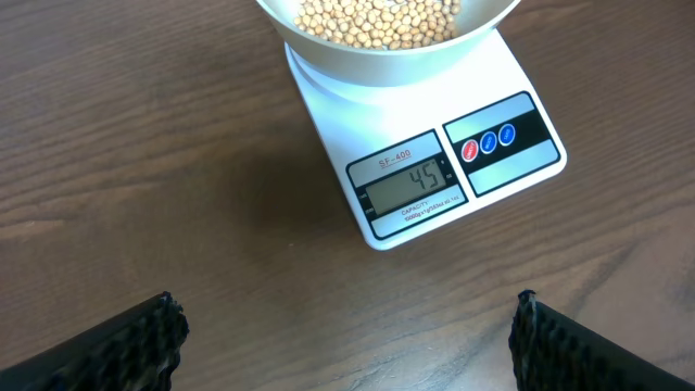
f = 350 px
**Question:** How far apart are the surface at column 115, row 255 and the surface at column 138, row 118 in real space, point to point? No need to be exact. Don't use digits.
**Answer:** One hundred six millimetres.

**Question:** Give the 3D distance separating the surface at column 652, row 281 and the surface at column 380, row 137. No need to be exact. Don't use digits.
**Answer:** Two hundred six millimetres.

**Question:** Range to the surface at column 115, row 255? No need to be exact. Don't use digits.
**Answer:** Two hundred forty-seven millimetres.

